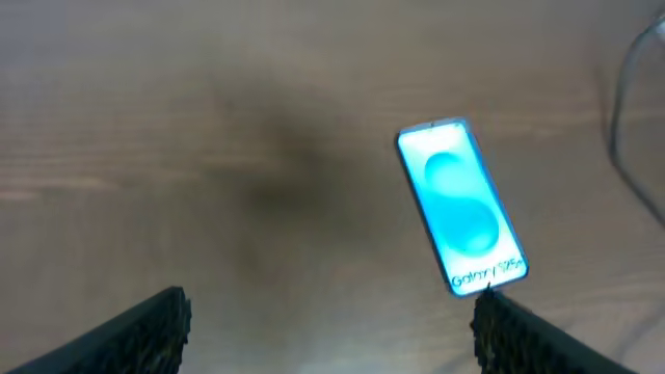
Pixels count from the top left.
Q: Give the distance from the end effector fingertips to the phone seen at (462, 208).
A: Approximately 244 millimeters.
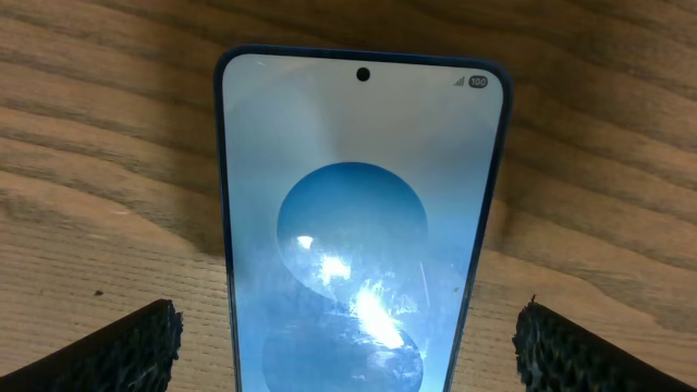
Q: Give the distance from the end effector fingertips to the phone seen at (359, 219).
A: Approximately 28 millimeters.
